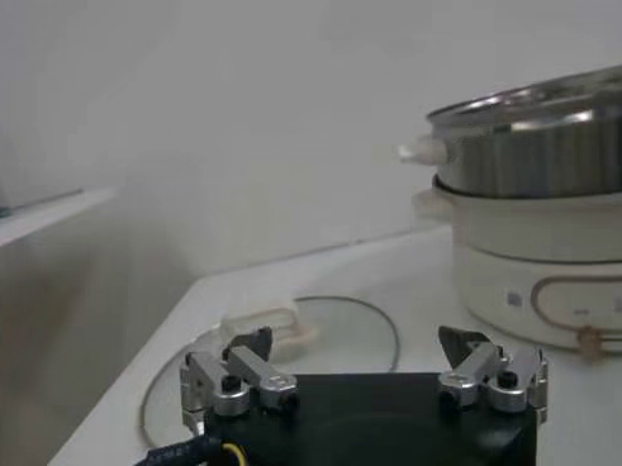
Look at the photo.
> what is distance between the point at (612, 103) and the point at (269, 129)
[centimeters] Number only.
55.1
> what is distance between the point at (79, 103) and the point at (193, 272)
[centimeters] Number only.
36.2
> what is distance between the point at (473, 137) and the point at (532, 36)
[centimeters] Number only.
44.6
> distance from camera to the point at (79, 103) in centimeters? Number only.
75.4
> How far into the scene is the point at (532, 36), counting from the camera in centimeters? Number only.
65.9
